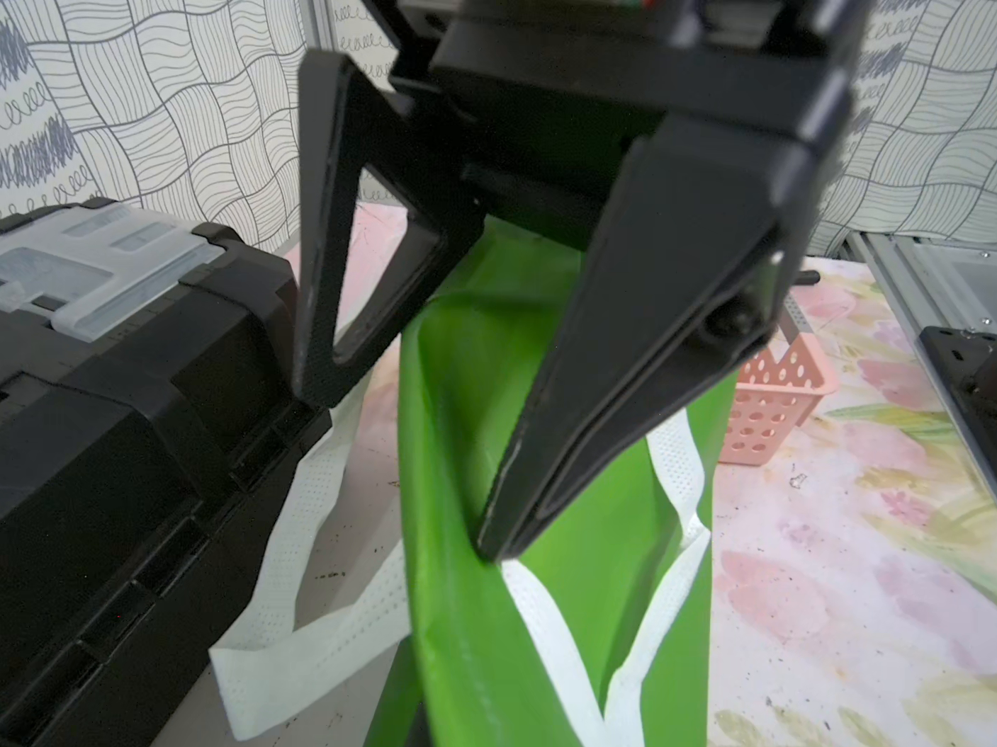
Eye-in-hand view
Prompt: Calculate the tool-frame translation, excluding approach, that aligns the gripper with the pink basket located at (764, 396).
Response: 20.5 cm to the right and 4.9 cm down

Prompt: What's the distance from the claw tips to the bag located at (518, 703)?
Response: 2.6 cm

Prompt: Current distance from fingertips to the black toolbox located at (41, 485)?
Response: 16.9 cm

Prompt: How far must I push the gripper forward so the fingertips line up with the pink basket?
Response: 23.3 cm

